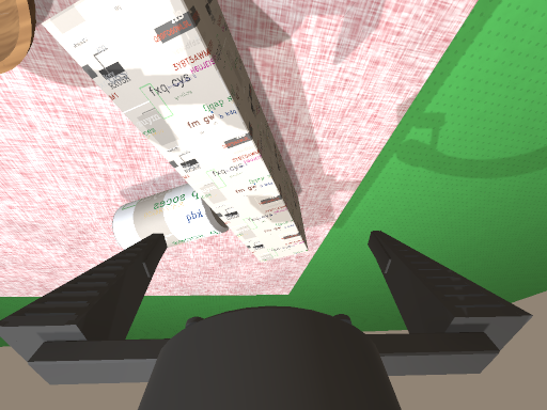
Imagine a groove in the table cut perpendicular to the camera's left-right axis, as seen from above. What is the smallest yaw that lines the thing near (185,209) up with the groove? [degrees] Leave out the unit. 74
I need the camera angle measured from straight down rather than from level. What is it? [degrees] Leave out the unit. 50
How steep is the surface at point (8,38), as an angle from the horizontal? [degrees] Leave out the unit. 62
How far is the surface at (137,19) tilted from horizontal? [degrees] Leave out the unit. 0
